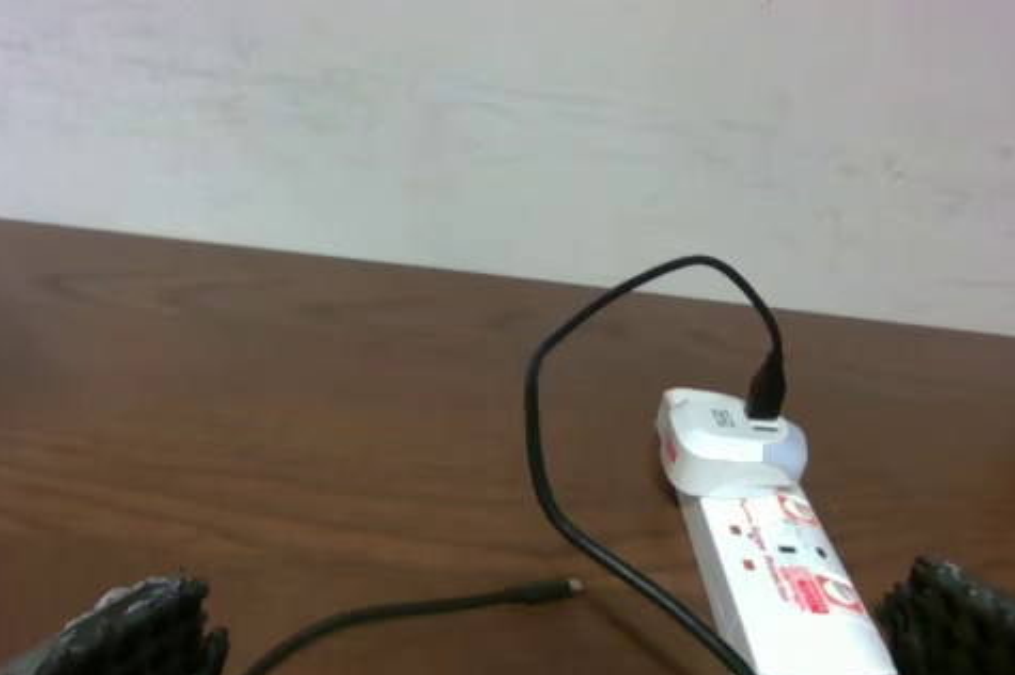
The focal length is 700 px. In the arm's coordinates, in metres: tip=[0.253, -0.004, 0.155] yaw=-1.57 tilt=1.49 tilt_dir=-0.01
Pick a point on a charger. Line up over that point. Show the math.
Charger: pixel (770, 394)
Where the gripper would land: below the picture
Error right in the picture ~ 0.131 m
Error up in the picture ~ 0.240 m
Picture right, in the arm's axes = (cos(yaw), sin(yaw)) = (cos(-1.57), sin(-1.57)) = (0.001, -1.000)
Picture up, in the arm's axes = (-sin(yaw), cos(yaw)) = (1.000, 0.001)
Move = error right * picture right + error up * picture up = 0.131 * (0.001, -1.000) + 0.240 * (1.000, 0.001) = (0.240, -0.131) m
New position = tip + move = (0.253, -0.004) + (0.240, -0.131) = (0.493, -0.135) m
Distance to move = sqrt(0.240**2 + (-0.131)**2) = 0.273 m
Lined up to begin with (within 0.02 m)? 0.273 >= 0.02, so no
